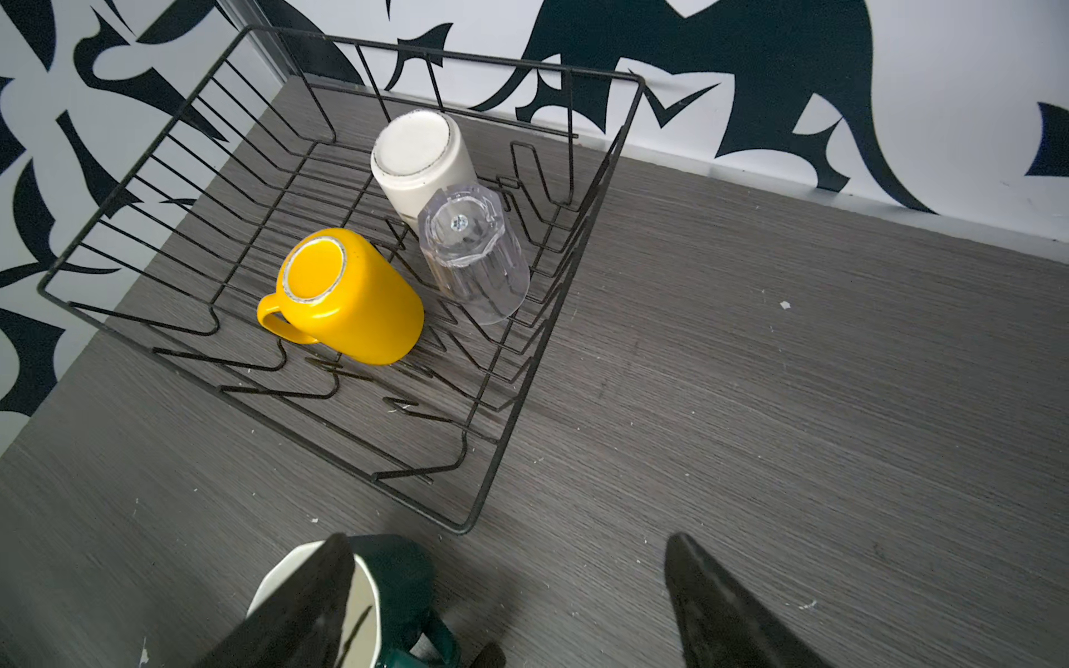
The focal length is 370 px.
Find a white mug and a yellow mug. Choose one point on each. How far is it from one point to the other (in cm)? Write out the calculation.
White mug: at (421, 161), depth ≈ 30.2 cm
Yellow mug: at (347, 302), depth ≈ 25.8 cm
Gap in the image plane ≈ 11.7 cm
Depth gap = 30.2 - 25.8 = 4.4 cm
Total distance = √(gap in the image plane² + depth gap²) = √(11.7² + 4.4²) = 12.5 cm
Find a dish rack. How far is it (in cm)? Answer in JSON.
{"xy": [254, 170], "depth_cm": 51.0}
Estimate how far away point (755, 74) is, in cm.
33.3
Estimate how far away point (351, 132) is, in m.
0.508
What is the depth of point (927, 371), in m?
0.290
